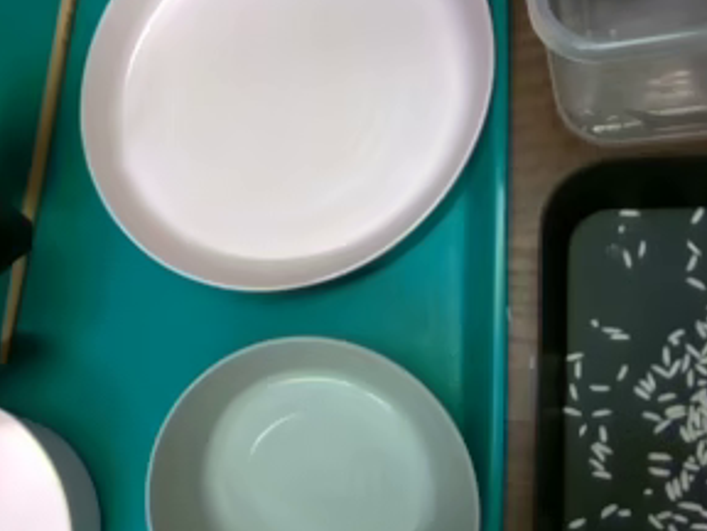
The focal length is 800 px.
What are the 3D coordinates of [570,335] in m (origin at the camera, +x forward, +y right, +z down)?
(0.331, 0.081, 0.027)

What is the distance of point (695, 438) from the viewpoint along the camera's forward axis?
31.7 cm

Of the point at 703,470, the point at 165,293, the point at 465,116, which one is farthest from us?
the point at 165,293

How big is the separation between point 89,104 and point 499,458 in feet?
0.790

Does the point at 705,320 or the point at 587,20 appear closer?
the point at 705,320

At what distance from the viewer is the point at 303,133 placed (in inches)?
14.28

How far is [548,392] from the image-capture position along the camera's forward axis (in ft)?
1.078

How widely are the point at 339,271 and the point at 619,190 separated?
0.359 feet

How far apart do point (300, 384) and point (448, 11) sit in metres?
0.168

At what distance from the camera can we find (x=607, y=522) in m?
0.318

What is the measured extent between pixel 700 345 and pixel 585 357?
38 mm

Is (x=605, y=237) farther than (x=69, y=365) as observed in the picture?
No

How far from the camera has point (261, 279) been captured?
34.7 centimetres

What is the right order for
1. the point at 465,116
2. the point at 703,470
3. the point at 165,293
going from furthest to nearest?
the point at 165,293
the point at 465,116
the point at 703,470

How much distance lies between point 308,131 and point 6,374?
19.5cm

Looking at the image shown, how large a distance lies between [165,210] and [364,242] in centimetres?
9.5

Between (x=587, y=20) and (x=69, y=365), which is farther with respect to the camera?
(x=69, y=365)

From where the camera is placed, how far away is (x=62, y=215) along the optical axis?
0.389 metres

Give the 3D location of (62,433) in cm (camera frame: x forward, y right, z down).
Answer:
(37.0, -14.2, 8.3)

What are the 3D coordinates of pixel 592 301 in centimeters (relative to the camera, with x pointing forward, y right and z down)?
(33.1, 8.9, 1.4)

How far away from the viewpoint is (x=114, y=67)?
37.6 centimetres

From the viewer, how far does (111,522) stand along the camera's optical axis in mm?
358

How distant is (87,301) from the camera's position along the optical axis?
0.378 metres
